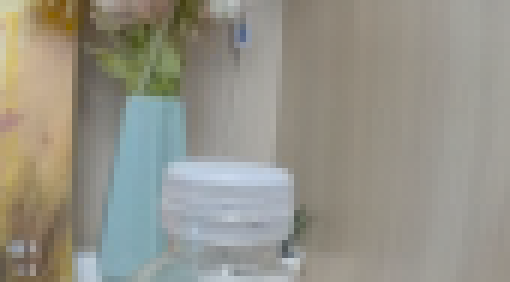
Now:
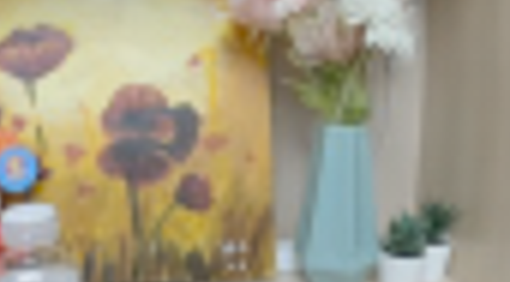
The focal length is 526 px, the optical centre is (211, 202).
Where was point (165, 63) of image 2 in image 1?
out of view
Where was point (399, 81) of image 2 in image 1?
[250, 67]
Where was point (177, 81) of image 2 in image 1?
out of view
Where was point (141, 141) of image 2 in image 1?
out of view
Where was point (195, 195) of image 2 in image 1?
out of view
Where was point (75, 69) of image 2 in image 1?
out of view
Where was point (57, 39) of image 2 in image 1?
out of view
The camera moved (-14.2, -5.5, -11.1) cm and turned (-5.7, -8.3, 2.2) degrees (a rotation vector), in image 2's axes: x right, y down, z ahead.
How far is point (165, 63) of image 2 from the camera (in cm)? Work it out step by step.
In image 1: out of view, so can't triangulate
Depth by eye: about 61.8 cm
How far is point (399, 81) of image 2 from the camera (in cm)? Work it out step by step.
In image 1: (250, 67)
Lens distortion: too large to triangulate
Depth by eye: about 70.7 cm
